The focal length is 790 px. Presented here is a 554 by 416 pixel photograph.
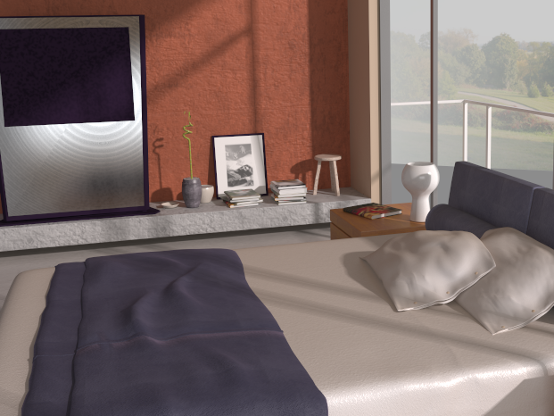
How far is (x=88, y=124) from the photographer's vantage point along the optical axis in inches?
247

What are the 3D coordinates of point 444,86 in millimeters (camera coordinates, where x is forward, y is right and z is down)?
(23251, 5014, -3640)

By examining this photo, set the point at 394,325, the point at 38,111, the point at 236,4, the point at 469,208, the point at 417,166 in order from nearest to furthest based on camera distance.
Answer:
the point at 394,325 → the point at 469,208 → the point at 417,166 → the point at 38,111 → the point at 236,4

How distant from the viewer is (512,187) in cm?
371

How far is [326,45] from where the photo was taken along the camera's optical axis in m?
7.00

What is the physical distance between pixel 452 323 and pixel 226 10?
175 inches

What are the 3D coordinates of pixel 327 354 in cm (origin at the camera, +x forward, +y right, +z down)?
(276, 18, 51)

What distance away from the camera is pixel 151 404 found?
239 cm

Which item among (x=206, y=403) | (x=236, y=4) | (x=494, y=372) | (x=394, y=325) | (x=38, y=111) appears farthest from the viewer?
(x=236, y=4)

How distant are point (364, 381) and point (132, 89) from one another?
428 centimetres

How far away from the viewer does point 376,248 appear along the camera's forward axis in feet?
13.4

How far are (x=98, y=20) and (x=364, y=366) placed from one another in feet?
14.3

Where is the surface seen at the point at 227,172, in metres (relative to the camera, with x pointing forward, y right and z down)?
(6.97, -0.43, -0.31)

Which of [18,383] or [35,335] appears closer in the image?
[18,383]

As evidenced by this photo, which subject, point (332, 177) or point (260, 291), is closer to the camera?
point (260, 291)

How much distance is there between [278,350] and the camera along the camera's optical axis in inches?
110

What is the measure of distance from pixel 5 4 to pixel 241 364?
15.7ft

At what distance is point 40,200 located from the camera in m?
6.27

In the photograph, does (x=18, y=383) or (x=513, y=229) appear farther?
(x=513, y=229)

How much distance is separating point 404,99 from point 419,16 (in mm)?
2532

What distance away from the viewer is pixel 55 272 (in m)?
3.85

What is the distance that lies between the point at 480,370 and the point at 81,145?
4.41 meters

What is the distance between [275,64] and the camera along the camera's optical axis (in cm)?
694
